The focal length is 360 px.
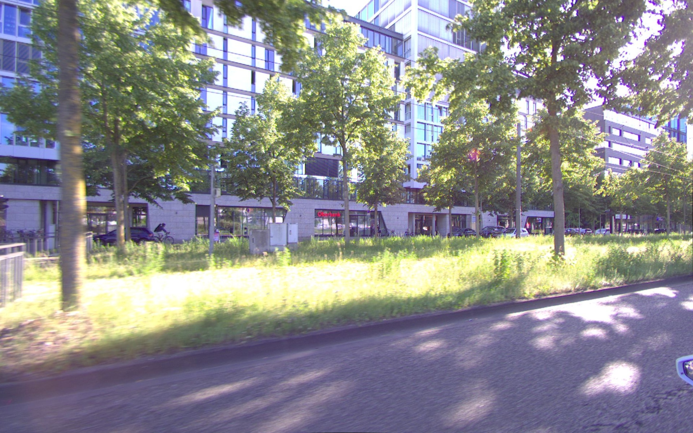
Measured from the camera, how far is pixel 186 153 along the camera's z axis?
15.1m

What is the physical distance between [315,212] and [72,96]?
41.8 m

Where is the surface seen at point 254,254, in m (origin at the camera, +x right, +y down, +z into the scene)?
(-3.53, 1.27, 13.26)

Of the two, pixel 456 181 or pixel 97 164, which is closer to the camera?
pixel 97 164

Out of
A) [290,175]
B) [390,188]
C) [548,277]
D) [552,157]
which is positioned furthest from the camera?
[390,188]

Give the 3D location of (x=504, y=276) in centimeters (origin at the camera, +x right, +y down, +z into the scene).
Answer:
(306, 110, 702)

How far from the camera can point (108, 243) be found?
22467mm

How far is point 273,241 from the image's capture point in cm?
1580

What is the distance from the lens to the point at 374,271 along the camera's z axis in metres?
8.91

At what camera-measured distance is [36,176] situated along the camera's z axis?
31.9m

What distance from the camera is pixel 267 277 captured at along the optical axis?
6.63 m

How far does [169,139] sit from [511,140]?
2048cm

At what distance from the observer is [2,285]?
4827 millimetres

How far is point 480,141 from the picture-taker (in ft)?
75.2

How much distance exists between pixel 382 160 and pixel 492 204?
18747 mm

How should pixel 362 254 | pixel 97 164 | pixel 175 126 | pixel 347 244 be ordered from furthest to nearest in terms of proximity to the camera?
pixel 97 164, pixel 347 244, pixel 175 126, pixel 362 254

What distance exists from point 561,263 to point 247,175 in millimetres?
23163

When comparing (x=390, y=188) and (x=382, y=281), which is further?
(x=390, y=188)

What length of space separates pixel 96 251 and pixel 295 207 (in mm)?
30207

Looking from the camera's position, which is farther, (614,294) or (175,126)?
(175,126)

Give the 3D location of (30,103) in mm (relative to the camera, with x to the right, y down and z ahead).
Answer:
(-10976, -3829, 12222)

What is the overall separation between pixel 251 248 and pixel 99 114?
7498mm

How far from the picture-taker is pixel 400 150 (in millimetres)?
32545
